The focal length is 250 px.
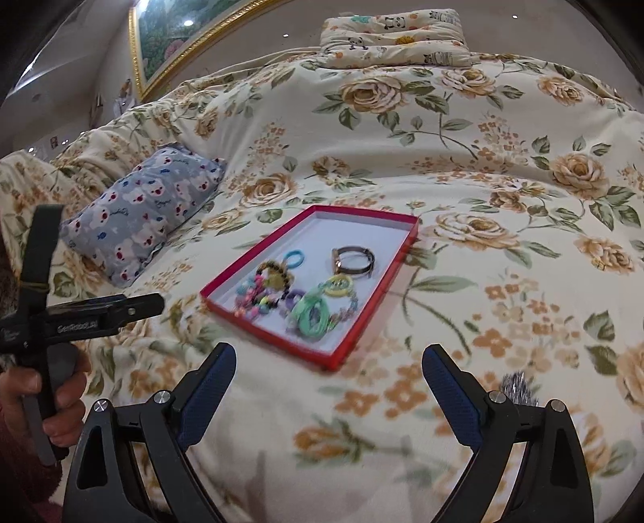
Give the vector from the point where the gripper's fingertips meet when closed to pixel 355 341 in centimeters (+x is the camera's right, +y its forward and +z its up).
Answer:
(2.7, 10.7, -2.8)

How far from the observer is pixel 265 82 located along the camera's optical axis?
0.579 m

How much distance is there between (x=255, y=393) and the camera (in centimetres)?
20.4

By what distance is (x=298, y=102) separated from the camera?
0.565m

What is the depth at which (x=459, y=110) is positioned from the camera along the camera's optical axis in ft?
1.444

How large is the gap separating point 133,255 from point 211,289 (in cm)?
42.3

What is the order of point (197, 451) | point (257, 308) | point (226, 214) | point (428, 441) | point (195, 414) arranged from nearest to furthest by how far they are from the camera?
point (195, 414)
point (428, 441)
point (197, 451)
point (257, 308)
point (226, 214)

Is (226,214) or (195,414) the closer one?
(195,414)

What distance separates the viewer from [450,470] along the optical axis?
0.367 ft

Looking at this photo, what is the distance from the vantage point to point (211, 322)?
300mm

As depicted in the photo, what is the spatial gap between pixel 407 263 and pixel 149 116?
3.584ft

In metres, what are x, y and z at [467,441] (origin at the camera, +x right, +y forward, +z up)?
(0.048, 0.061, -0.057)

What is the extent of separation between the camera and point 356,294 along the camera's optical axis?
29.7 centimetres

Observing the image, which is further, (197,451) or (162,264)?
(162,264)

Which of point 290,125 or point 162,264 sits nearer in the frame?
point 162,264

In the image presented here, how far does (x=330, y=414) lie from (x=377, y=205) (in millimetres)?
420

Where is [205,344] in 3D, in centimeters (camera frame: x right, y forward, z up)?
(-15.6, 28.2, -8.8)

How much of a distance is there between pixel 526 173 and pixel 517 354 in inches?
19.47

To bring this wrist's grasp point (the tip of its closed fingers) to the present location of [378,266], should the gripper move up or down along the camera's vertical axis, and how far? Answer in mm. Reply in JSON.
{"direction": "up", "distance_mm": 50}

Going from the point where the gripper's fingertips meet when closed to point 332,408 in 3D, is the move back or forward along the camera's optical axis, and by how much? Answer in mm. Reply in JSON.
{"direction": "forward", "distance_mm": 51}

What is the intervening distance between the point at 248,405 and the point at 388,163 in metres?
0.584

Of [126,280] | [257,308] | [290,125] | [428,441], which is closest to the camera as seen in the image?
[428,441]

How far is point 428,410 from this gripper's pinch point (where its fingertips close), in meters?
0.103

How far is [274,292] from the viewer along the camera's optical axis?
0.320 metres

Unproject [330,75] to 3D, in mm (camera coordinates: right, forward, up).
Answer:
(10, 519, 555)

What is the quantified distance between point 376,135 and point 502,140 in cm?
32.4

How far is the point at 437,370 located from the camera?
9.3cm
